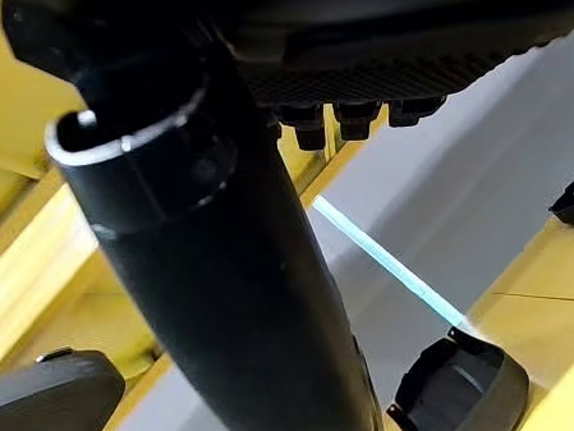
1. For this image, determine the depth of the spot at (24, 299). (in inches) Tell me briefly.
Approximately 11.0 inches.
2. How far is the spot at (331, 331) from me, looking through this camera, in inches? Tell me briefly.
Its depth is about 2.3 inches.
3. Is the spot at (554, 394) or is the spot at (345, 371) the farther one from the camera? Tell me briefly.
I think the spot at (554, 394).
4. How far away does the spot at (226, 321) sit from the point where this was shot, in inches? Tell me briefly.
That's 2.1 inches.
